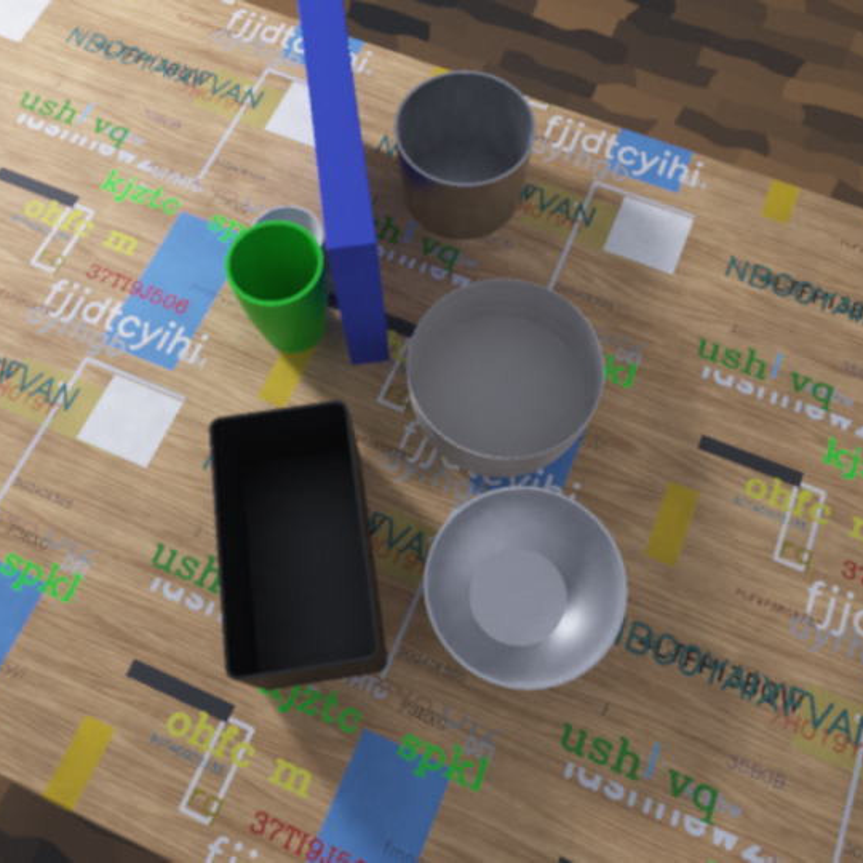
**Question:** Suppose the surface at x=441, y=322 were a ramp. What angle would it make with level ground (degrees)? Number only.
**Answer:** 85

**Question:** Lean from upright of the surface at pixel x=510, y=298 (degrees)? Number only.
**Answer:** 3

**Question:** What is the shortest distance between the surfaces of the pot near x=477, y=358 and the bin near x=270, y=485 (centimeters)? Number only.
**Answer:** 5

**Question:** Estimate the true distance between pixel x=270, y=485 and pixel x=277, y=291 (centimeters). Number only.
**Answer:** 16

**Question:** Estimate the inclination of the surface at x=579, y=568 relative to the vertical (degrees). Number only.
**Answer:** 44

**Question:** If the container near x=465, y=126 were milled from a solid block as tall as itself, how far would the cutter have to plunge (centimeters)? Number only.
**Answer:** 7

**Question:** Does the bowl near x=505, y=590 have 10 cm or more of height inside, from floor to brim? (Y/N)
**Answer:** N.

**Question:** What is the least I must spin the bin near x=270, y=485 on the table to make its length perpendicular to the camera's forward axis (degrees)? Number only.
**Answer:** 81

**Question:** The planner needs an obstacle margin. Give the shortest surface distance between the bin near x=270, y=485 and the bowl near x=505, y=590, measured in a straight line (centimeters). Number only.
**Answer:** 3

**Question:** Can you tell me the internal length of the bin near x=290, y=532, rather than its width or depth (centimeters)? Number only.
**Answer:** 16

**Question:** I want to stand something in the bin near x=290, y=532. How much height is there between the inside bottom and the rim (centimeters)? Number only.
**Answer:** 9

